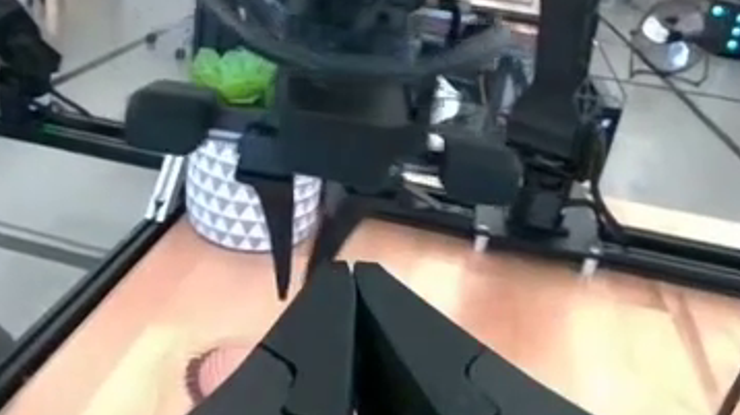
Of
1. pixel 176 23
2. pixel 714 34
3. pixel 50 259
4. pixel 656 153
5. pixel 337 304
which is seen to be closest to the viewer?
pixel 337 304

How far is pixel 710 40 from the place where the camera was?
523.9cm

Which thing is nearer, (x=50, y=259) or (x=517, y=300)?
(x=517, y=300)

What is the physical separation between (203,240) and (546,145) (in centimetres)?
33.6

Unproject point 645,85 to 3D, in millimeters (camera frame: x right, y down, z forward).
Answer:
(1826, -822, 4679)

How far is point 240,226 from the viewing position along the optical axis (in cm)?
61.0

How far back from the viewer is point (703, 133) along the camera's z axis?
12.806 ft

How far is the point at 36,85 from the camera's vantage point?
29.49 inches

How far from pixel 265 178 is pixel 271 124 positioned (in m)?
0.025

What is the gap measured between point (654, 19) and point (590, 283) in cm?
505.7

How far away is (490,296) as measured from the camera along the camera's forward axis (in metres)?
0.625

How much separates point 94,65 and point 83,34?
1.571 feet

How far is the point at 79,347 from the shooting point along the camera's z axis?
0.468 metres

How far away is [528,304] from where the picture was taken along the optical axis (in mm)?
621

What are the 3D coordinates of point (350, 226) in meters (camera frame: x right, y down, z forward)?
(-0.011, 0.009, 0.333)

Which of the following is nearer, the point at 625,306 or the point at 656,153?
the point at 625,306

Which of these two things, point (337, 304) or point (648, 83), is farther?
point (648, 83)

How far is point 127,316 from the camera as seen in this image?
1.667 feet

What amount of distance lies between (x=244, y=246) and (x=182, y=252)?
57mm

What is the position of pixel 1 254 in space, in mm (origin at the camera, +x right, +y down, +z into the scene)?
(-1084, 141, 1864)

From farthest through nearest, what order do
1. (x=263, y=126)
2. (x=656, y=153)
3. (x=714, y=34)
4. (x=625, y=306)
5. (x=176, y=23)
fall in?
(x=714, y=34)
(x=176, y=23)
(x=656, y=153)
(x=625, y=306)
(x=263, y=126)

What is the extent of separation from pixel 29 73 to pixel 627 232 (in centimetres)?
68.5

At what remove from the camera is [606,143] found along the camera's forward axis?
665mm
